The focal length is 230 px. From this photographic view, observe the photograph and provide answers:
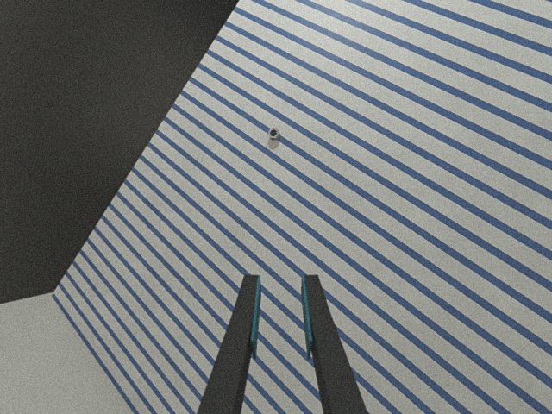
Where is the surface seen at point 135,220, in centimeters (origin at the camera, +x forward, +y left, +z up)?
(41.3, 25.5, -2.4)

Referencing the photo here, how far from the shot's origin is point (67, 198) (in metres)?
1.766

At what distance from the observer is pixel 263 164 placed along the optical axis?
352 mm

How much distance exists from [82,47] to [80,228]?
4.875 feet

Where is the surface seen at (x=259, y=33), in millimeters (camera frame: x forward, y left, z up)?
(374, 28, 286)

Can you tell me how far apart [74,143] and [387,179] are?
2.339 meters

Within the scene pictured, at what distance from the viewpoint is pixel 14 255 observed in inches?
74.30

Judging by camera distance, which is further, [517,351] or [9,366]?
[9,366]

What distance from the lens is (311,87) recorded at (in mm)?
341

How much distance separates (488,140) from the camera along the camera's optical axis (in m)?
0.273

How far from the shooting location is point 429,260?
0.280 m

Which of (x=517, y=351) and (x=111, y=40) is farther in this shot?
(x=111, y=40)

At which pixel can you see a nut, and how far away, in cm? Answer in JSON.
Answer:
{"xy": [272, 131], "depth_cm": 34.8}

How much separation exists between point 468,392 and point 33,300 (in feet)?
2.318

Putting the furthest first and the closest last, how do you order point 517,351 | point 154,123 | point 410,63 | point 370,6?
1. point 154,123
2. point 370,6
3. point 410,63
4. point 517,351

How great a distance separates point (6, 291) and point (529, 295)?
9.991ft

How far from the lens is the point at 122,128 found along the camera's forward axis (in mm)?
1665

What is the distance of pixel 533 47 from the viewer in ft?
0.880
